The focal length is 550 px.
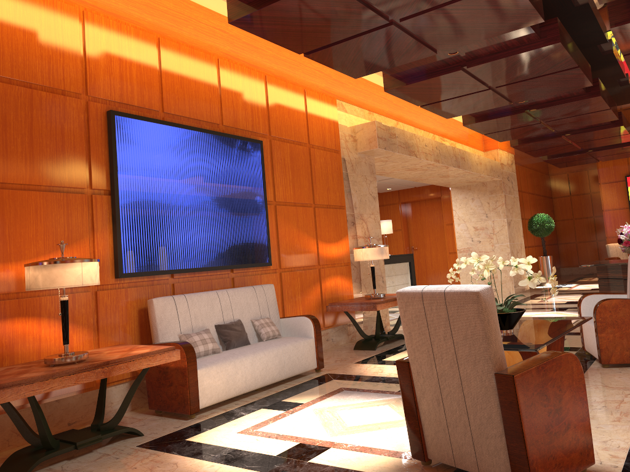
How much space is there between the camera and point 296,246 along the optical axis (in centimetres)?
671

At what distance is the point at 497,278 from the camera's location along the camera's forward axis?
1311cm

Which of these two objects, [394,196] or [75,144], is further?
[394,196]

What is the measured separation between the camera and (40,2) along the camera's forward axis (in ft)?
14.3

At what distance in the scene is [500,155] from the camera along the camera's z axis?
1325cm

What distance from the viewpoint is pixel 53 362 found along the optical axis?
3.46 metres

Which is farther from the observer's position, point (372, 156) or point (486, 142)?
point (486, 142)

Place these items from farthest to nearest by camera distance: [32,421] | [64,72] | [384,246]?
[384,246]
[64,72]
[32,421]

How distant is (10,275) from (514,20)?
193 inches

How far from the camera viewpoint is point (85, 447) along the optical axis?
138 inches

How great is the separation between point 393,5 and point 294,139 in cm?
255

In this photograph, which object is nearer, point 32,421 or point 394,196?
point 32,421

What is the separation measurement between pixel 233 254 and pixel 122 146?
1.63 m

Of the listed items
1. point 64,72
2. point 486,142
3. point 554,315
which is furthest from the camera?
point 486,142

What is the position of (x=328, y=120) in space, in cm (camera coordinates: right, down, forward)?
(19, -131, 765)

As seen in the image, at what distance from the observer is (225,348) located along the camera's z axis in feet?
16.6

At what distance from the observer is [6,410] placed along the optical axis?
11.4 feet

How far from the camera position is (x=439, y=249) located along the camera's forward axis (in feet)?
51.7

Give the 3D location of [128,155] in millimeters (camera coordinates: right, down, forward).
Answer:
(-1645, -515, 4802)

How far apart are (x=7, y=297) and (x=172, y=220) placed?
1.58 m

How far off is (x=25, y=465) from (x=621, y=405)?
12.6 feet

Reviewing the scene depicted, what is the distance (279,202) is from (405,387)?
12.9 feet

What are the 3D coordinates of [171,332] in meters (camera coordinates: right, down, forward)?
(-1.22, 1.01, 4.65)
